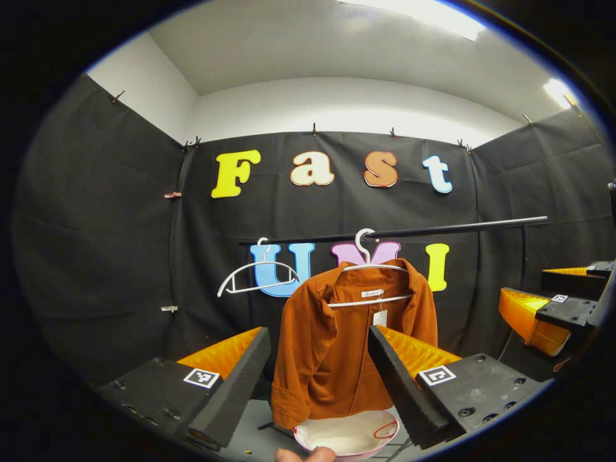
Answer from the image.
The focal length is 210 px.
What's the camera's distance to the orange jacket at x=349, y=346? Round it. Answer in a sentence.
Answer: That's 46 centimetres.
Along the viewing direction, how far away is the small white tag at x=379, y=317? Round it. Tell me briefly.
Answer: Close to 46 centimetres.
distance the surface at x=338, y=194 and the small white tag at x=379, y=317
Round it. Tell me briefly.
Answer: Just about 77 centimetres.
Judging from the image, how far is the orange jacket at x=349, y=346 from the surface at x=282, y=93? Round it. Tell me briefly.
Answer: roughly 203 centimetres
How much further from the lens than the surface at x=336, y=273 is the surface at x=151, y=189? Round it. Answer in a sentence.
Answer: The surface at x=151, y=189 sits 43 centimetres further back.
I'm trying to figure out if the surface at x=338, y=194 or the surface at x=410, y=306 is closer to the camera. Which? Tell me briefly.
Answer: Closer: the surface at x=410, y=306
